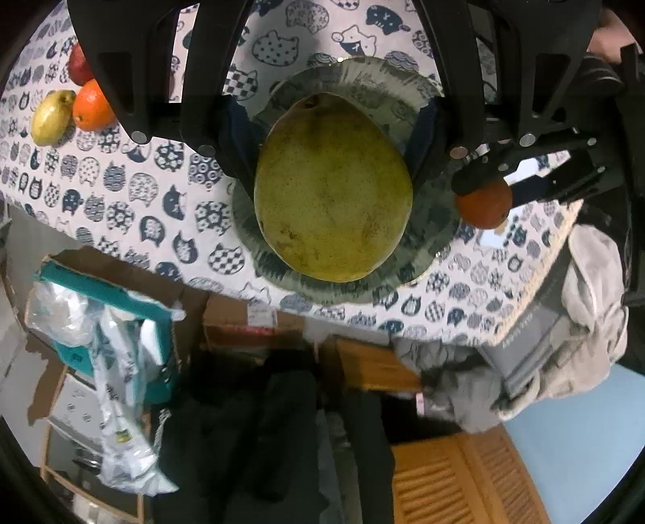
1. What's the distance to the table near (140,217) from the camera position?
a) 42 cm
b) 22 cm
b
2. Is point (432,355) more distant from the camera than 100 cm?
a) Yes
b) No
b
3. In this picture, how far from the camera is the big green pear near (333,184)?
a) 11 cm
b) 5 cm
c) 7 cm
c
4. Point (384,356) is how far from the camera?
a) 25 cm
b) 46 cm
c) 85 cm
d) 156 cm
c
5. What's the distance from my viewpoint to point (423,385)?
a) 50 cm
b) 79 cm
b
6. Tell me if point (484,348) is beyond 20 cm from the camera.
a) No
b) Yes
b
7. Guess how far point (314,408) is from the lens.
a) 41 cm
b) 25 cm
a
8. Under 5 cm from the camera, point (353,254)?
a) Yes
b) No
b
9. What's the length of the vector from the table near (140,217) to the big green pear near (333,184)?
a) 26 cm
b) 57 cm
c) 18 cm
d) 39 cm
a
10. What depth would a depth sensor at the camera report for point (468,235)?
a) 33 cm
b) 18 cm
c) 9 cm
a
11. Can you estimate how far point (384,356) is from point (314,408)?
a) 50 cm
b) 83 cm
a
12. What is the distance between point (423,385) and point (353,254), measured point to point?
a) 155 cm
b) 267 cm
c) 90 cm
c
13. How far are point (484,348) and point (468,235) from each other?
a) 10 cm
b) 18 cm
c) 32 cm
c
